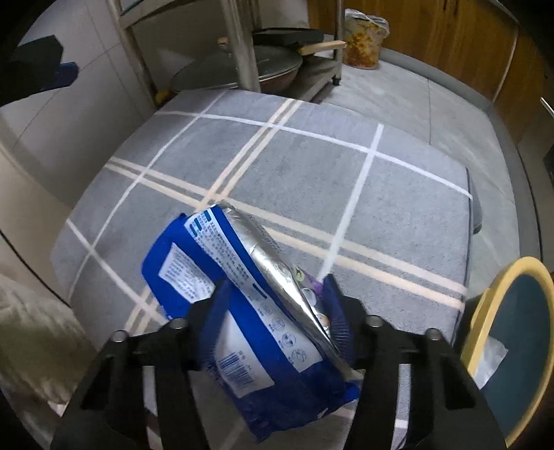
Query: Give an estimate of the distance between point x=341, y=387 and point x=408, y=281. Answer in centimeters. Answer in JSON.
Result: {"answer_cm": 10.4}
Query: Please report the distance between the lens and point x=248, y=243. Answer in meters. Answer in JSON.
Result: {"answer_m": 0.115}
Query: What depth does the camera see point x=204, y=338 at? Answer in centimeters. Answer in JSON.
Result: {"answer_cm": 7.6}
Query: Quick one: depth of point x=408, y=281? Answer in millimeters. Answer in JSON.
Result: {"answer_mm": 149}
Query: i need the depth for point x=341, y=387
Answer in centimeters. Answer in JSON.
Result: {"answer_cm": 9.0}
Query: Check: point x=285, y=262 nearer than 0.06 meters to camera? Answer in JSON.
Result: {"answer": false}
